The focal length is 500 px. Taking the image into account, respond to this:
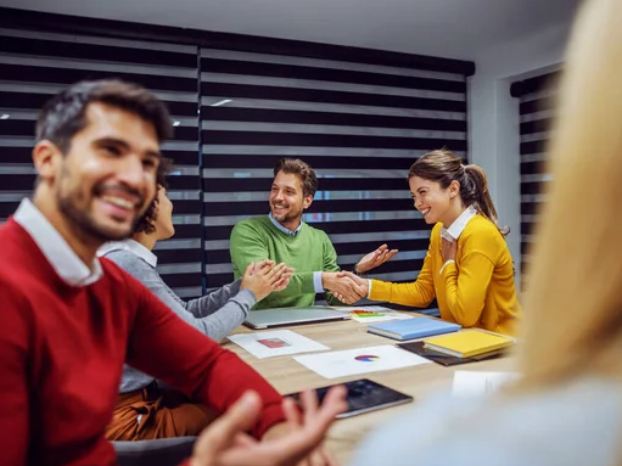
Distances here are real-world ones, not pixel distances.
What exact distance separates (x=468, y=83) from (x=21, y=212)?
13.7ft

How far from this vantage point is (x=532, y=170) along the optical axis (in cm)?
422

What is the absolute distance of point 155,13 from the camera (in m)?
3.09

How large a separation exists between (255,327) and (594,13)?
1917 millimetres

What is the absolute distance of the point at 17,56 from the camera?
3.08 m

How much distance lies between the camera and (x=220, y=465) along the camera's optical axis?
0.63 m

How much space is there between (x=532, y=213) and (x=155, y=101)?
382 centimetres

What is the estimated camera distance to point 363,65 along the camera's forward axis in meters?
4.00

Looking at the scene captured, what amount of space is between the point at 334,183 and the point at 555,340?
3.50 metres

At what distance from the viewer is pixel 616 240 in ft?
1.51

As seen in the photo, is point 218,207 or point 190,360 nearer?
point 190,360

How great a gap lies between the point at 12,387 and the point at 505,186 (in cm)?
413

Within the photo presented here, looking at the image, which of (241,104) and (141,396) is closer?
(141,396)

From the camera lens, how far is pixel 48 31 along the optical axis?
10.0 ft

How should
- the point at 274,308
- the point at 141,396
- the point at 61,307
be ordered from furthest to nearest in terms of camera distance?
1. the point at 274,308
2. the point at 141,396
3. the point at 61,307

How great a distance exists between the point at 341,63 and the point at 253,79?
75cm

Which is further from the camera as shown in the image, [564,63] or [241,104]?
[241,104]

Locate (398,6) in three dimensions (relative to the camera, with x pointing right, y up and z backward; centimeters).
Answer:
(54, 140, -308)

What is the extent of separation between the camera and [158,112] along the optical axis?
1.05m

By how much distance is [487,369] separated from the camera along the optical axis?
157 cm

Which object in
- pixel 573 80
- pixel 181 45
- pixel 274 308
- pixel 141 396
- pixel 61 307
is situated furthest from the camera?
pixel 181 45

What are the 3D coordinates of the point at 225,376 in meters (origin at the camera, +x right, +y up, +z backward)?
(-0.22, -0.37, -1.29)

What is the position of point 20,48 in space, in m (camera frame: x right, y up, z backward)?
(-1.77, 1.13, -3.04)
